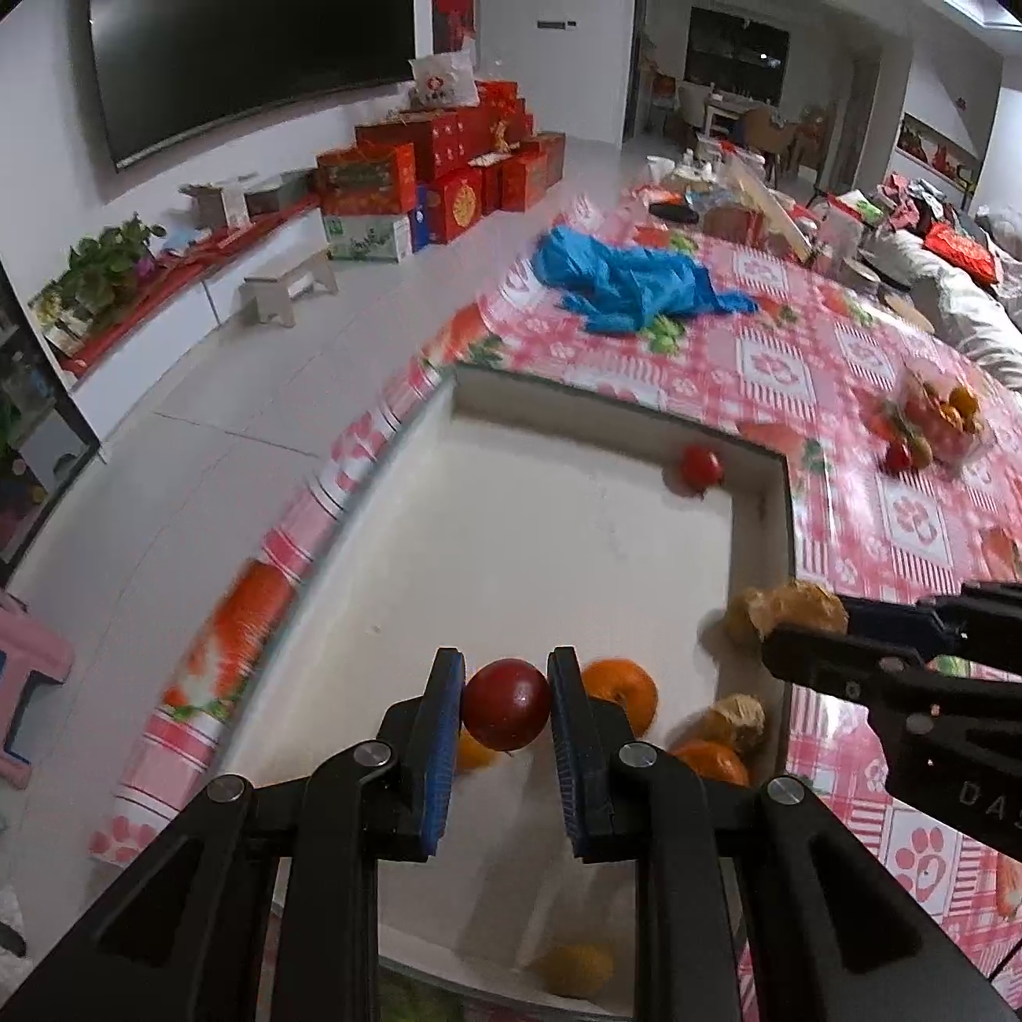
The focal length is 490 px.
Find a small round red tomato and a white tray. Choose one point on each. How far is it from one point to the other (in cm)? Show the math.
Small round red tomato: pixel (508, 693), depth ≈ 10.8 cm
White tray: pixel (525, 520), depth ≈ 25.4 cm
Gap in the image plane ≈ 4.6 cm
Depth gap = 25.4 - 10.8 = 14.6 cm
Distance = √(gap in the image plane² + depth gap²) = √(4.6² + 14.6²) = 15.3 cm
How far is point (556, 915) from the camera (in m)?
0.149
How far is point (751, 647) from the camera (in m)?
0.211
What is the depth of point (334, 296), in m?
1.459
